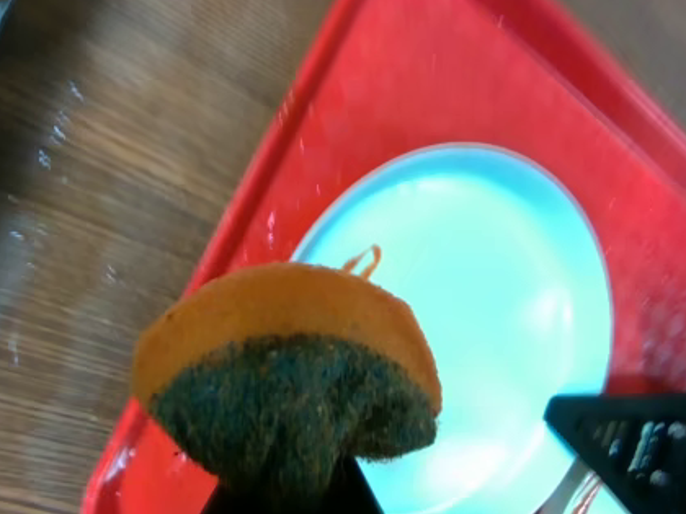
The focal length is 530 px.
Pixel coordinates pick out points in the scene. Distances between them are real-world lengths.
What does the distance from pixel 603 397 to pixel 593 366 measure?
0.037 m

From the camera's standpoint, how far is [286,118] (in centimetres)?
20.9

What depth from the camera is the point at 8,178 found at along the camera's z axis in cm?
16.8

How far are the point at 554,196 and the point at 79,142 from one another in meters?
0.209

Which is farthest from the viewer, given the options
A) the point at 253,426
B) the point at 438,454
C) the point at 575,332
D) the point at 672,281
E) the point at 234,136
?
the point at 672,281

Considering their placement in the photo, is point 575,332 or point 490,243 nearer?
point 490,243

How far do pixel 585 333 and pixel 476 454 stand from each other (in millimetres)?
87

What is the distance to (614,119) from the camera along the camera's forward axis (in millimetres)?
285

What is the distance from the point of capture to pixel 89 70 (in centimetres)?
17.7

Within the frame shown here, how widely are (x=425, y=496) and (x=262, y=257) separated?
146mm

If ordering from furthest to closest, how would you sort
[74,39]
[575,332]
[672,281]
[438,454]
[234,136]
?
[672,281]
[575,332]
[438,454]
[234,136]
[74,39]

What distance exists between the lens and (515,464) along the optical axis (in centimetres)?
28.1

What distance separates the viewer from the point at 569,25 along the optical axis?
252 millimetres

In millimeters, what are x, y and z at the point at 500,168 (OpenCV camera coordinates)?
(71, -40, 249)

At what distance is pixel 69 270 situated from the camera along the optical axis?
0.586 feet

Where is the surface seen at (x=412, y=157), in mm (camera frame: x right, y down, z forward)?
(29, -43, 232)

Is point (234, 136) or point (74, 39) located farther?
point (234, 136)

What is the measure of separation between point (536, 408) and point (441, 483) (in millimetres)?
65

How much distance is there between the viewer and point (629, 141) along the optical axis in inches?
11.54

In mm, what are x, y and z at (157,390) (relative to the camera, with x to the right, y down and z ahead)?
(-28, 20, 78)

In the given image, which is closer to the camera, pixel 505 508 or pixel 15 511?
pixel 15 511

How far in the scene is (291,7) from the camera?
208 mm

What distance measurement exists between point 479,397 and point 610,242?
0.112 m
